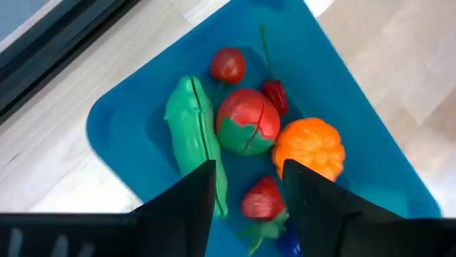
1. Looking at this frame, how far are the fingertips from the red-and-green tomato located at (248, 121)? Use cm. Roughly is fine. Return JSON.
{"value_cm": 4}
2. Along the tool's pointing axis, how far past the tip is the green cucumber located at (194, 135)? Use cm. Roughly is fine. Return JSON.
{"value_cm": 4}
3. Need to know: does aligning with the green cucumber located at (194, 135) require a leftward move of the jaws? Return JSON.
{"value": true}
